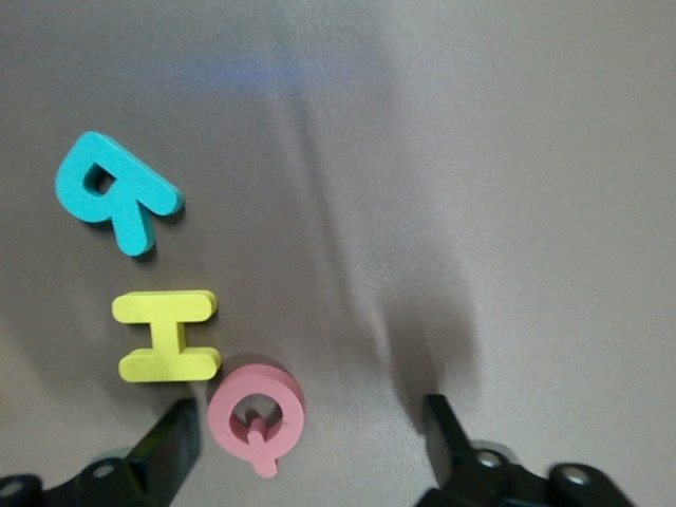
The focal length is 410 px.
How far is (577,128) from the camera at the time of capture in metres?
0.136

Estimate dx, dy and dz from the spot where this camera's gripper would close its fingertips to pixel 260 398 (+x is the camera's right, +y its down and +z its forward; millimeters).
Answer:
(-18, -9, -18)

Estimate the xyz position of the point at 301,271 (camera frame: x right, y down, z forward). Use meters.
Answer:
(-0.013, 0.006, 0.139)

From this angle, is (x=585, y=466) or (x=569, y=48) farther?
(x=569, y=48)

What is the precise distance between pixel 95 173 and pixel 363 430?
12.6cm

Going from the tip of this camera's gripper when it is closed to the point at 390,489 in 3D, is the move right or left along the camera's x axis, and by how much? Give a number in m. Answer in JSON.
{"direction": "right", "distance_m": 0.030}

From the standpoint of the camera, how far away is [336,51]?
128 mm

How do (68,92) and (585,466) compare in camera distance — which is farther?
(68,92)

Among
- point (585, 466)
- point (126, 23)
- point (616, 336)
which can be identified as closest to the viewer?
point (585, 466)

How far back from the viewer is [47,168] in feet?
0.426

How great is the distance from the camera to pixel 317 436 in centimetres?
14.9

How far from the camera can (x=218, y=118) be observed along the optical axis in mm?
130

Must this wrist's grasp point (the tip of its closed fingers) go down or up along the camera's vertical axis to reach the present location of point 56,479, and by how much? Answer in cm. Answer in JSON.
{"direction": "down", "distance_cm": 2.1}

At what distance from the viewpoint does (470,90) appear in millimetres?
132

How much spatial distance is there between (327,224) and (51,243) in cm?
9.2

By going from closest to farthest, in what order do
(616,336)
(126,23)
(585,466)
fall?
(585,466) < (126,23) < (616,336)

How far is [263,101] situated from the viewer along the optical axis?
0.130m

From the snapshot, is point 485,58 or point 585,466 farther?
point 485,58

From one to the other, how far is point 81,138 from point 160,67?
0.032 metres

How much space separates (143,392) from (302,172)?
0.312 ft

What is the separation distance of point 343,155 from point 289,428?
0.094m

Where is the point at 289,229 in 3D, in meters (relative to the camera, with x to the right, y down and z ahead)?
(-0.017, -0.008, 0.136)

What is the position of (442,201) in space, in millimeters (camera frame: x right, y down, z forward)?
(34, -18, 137)

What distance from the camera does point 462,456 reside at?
0.111 m

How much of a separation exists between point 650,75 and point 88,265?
19.7cm

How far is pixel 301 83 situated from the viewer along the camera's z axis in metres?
0.129

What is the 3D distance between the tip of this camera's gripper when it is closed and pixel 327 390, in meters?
0.022
